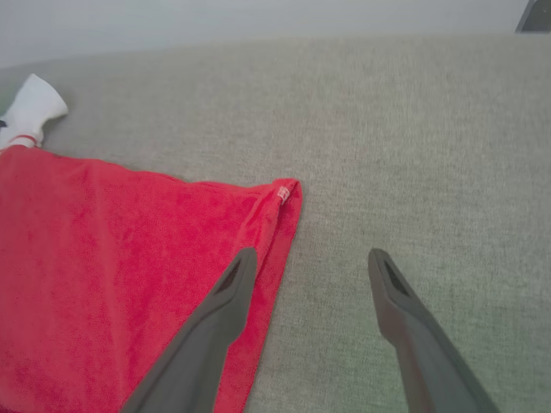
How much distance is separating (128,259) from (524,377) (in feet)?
0.742

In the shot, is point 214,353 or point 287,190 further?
point 287,190

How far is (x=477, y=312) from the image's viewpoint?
130 mm

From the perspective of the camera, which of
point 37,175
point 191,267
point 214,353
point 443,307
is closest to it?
point 214,353

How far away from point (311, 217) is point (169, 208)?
0.094 metres

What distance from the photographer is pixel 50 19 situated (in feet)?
1.697

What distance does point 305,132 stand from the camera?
0.201 metres

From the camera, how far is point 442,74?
0.197 meters

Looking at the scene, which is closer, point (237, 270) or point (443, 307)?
point (237, 270)

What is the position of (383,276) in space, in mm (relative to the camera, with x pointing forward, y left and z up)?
(93, -37, -24)

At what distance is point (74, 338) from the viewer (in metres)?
0.184

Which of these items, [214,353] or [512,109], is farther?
[512,109]

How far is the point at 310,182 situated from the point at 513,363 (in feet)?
0.464

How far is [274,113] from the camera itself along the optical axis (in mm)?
217

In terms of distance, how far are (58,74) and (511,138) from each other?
1.480ft

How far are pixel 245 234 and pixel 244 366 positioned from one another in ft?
0.229

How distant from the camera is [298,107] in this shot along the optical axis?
21.4 cm

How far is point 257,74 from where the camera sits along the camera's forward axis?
0.246m

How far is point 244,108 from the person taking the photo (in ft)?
0.748

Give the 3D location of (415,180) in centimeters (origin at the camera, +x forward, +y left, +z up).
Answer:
(16.4, -8.5, 1.6)

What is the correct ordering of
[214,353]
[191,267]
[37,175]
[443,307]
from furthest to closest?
[37,175]
[191,267]
[443,307]
[214,353]

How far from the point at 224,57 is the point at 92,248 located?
197 millimetres

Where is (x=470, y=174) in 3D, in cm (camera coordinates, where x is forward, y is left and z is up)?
(15.7, -11.7, 1.9)
